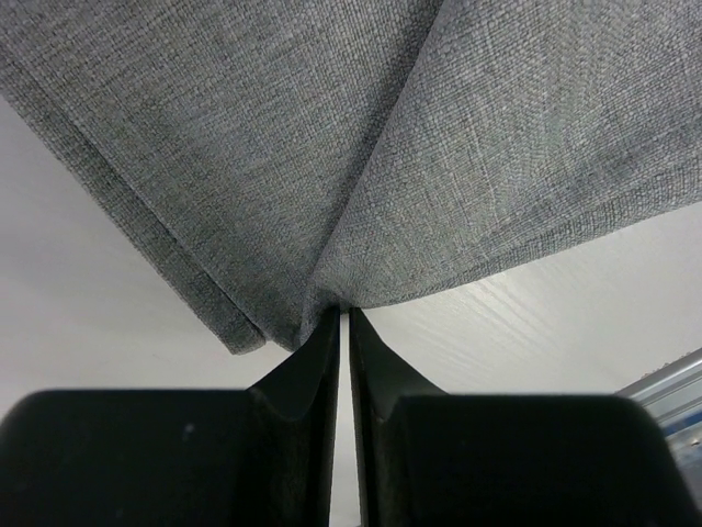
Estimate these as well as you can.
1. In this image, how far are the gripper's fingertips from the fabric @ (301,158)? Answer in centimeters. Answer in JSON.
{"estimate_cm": 6.2}
